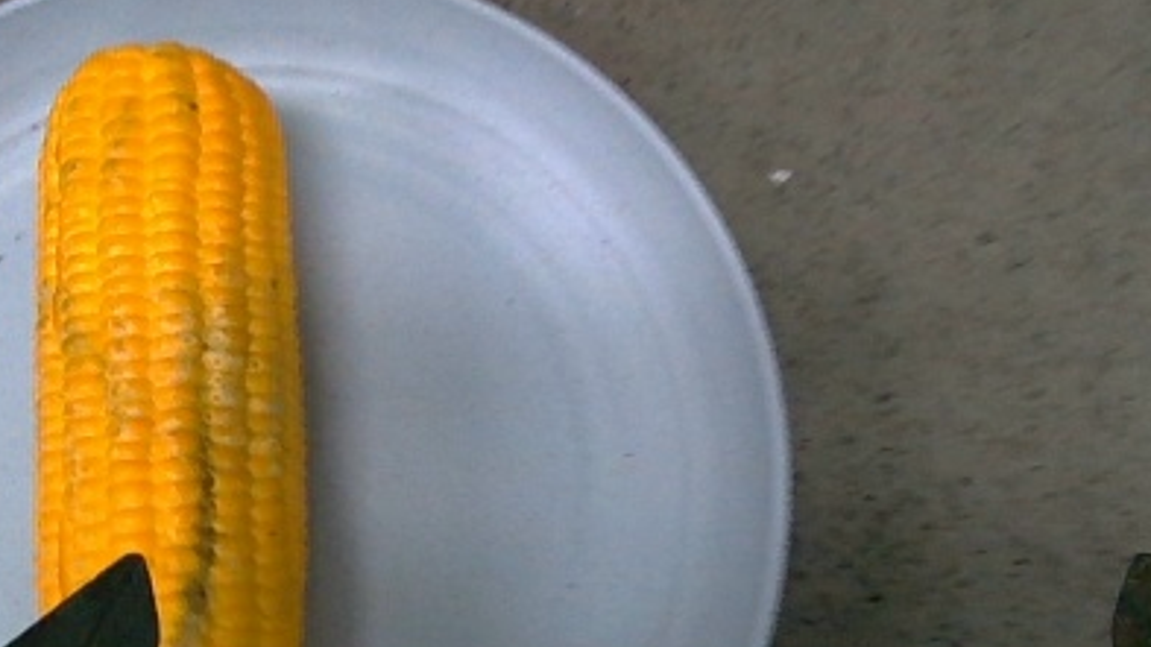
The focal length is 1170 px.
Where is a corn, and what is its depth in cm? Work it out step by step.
Location: (171, 370)
Edge pixels: (40, 468), (304, 465)
Size in the image = √((304 - 40)² + (468 - 465)²) = 264 px
Physical size ≈ 4.4 cm
Distance from the camera = focal length × physical size / size in the image = 1170 × 4.4 / 264 = 19.5 cm
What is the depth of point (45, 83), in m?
0.259
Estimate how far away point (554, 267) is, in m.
0.251
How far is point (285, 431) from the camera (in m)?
0.209
